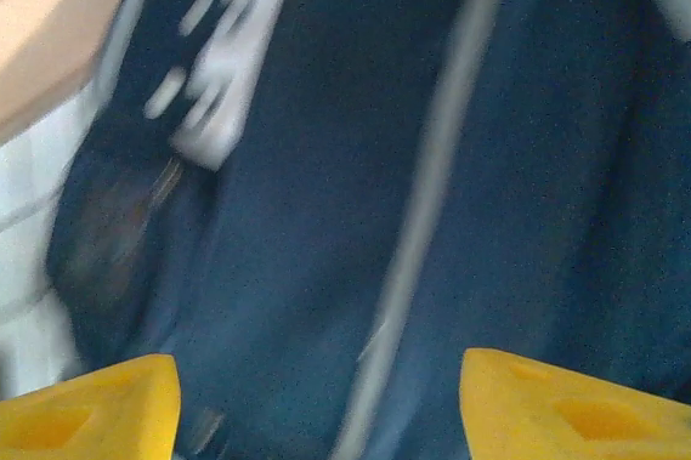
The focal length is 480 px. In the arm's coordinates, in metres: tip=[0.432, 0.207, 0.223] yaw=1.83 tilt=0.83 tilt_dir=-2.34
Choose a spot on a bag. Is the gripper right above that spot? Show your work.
Bag: pixel (241, 189)
Spot straight below the gripper: (465, 337)
Gap right in the picture ≈ -0.105 m
Gap up in the picture ≈ 0.075 m
Picture right, in the arm's axes = (cos(yaw), sin(yaw)) = (cos(1.83), sin(1.83)) = (-0.256, 0.967)
Picture up, in the arm's axes = (-sin(yaw), cos(yaw)) = (-0.967, -0.256)
Move = gap right × picture right + gap up × picture up = -0.105 × (-0.256, 0.967) + 0.075 × (-0.967, -0.256) = (-0.046, -0.121) m
New position = tip + move = (0.432, 0.207) + (-0.046, -0.121) = (0.386, 0.086) m
Distance to move = √((-0.046)² + (-0.121)²) = 0.129 m
Lined up (within 0.02 m)? 0.129 ≥ 0.02, so no
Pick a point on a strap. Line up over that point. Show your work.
Strap: pixel (432, 163)
Spot straight below the gripper: (465, 337)
Gap right in the picture ≈ -0.007 m
Gap up in the picture ≈ 0.076 m
Picture right, in the arm's axes = (cos(yaw), sin(yaw)) = (cos(1.83), sin(1.83)) = (-0.256, 0.967)
Picture up, in the arm's axes = (-sin(yaw), cos(yaw)) = (-0.967, -0.256)
Move = gap right × picture right + gap up × picture up = -0.007 × (-0.256, 0.967) + 0.076 × (-0.967, -0.256) = (-0.072, -0.026) m
New position = tip + move = (0.432, 0.207) + (-0.072, -0.026) = (0.360, 0.181) m
Distance to move = √((-0.072)² + (-0.026)²) = 0.077 m
Lined up before the move (within 0.02 m)? 0.077 ≥ 0.02, so no
